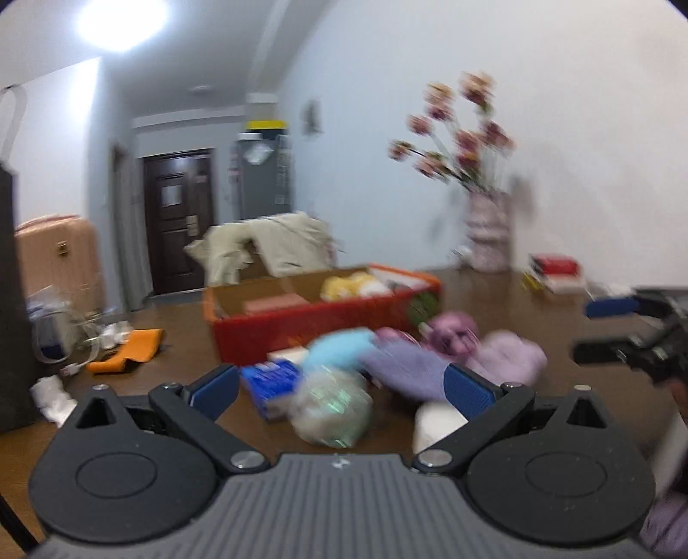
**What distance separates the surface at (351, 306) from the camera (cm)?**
About 40.1 cm.

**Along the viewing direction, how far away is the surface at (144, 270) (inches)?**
161.6 in.

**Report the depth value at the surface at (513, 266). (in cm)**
Looks like 89.4 cm.

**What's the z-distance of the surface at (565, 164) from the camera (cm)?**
The surface at (565, 164) sits about 65.0 cm away.

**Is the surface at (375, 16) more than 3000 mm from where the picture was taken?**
nope

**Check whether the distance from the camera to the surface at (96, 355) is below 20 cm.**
nope

